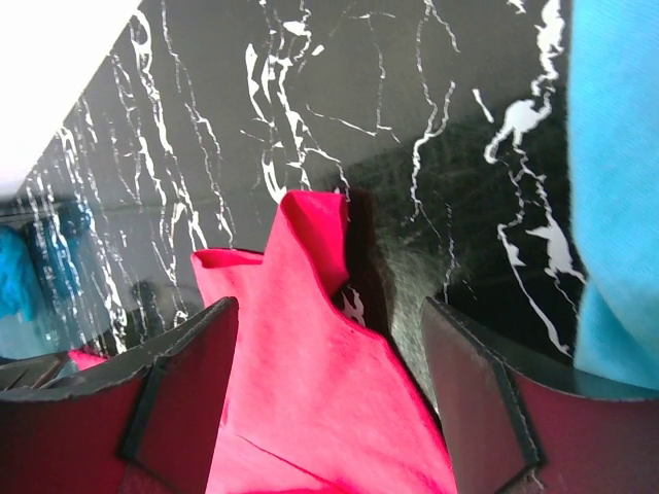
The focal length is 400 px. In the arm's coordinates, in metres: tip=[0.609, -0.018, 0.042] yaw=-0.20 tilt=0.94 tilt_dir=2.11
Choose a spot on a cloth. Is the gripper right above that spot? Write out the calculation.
Cloth: pixel (614, 71)
Spot straight below the gripper: (373, 286)
Offset right in the image ≈ 0.082 m
Offset up in the image ≈ 0.068 m
Image right, in the arm's axes = (cos(yaw), sin(yaw)) = (cos(-0.20), sin(-0.20)) = (0.980, -0.199)
Image up, in the arm's axes = (-sin(yaw), cos(yaw)) = (0.199, 0.980)
Move = offset right × image right + offset up × image up = 0.082 × (0.980, -0.199) + 0.068 × (0.199, 0.980) = (0.094, 0.050) m
New position = tip + move = (0.609, -0.018) + (0.094, 0.050) = (0.703, 0.032) m
Distance to move = √(0.094² + 0.050²) = 0.106 m
Lined up (within 0.02 m)? 0.106 ≥ 0.02, so no
